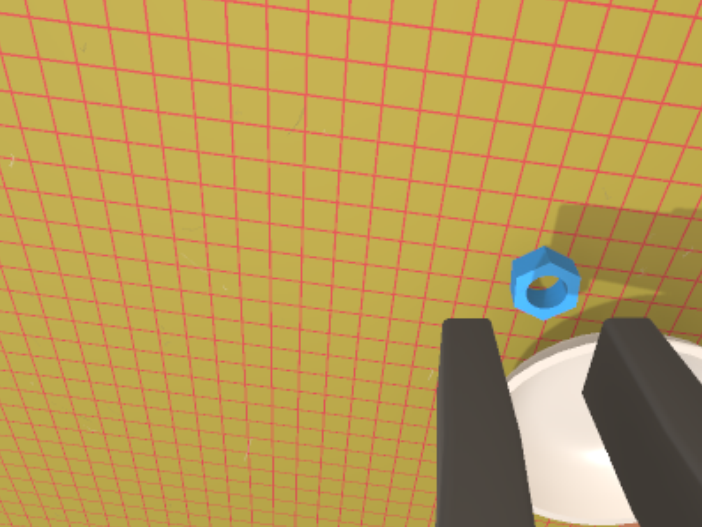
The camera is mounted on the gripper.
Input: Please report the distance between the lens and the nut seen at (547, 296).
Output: About 13.2 centimetres.
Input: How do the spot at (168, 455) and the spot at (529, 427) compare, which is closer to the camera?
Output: The spot at (529, 427).
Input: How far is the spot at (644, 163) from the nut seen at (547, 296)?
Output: About 4.2 centimetres.
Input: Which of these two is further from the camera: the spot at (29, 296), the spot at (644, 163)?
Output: The spot at (29, 296).
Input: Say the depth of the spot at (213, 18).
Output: About 11.0 centimetres.
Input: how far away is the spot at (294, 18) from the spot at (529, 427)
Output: About 13.6 centimetres.
